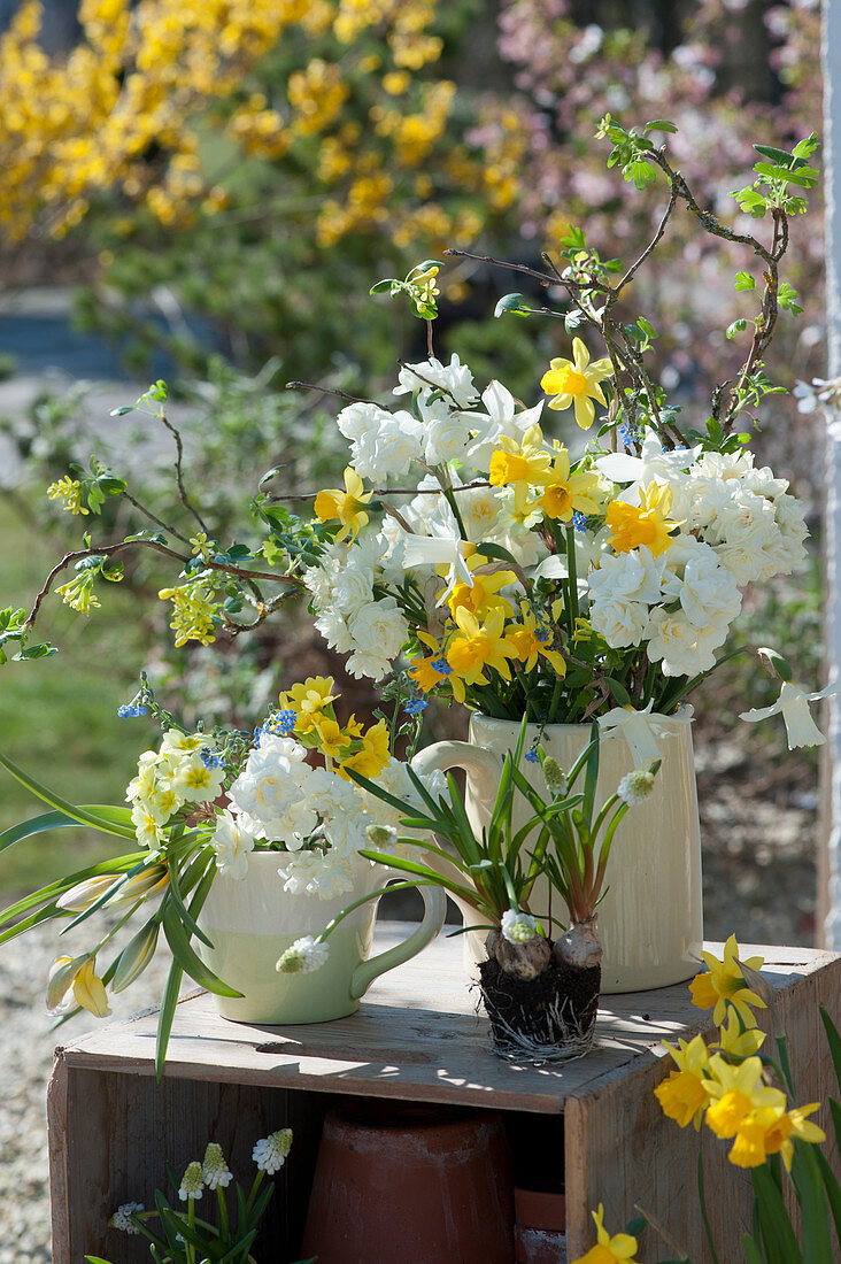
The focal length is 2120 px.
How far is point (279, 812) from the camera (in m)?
1.38
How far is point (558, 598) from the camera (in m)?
1.48
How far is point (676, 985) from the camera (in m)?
1.53
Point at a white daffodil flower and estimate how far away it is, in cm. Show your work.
Pixel: (645, 465)
Edges: (600, 472), (700, 451)
Apparent span = √((700 - 600)² + (472 - 451)²) = 102 px
Physical span ≈ 6.8 cm
Depth = focal length · physical span / apparent span = 2120 · 6.8 / 102 = 141.3 cm
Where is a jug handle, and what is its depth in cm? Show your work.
Pixel: (406, 946)
Edges: (353, 997), (446, 896)
Apparent span = √((446 - 353)² + (997 - 896)²) = 137 px
Physical span ≈ 9.5 cm
Depth = focal length · physical span / apparent span = 2120 · 9.5 / 137 = 147.0 cm
